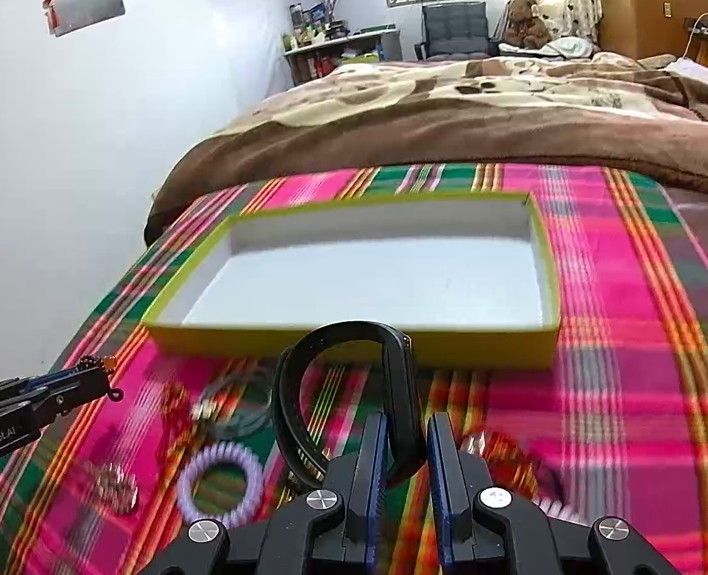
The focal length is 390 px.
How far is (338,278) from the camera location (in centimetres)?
29.1

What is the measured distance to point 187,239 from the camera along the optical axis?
0.435 metres

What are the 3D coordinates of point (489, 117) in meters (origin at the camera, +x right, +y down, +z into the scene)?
(0.281, -0.379, 0.744)

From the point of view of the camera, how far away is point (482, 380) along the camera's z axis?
191 mm

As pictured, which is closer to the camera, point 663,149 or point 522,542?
point 522,542

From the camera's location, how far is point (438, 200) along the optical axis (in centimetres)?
30.0

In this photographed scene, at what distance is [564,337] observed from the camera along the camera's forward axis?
199mm

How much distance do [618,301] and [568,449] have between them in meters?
0.116

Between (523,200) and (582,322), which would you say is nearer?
(582,322)

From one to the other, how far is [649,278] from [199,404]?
1.031 feet

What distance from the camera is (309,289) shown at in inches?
11.40

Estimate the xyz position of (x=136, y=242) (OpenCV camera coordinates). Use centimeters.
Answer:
(-96.8, -22.0, 150.4)

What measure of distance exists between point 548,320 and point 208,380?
215mm

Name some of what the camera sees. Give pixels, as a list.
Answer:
- stiff black band (343,390)

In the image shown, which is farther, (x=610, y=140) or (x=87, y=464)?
(x=610, y=140)

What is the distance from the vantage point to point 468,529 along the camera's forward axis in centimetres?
6.2

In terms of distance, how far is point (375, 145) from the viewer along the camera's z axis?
744 mm

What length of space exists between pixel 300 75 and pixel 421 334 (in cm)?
289.6
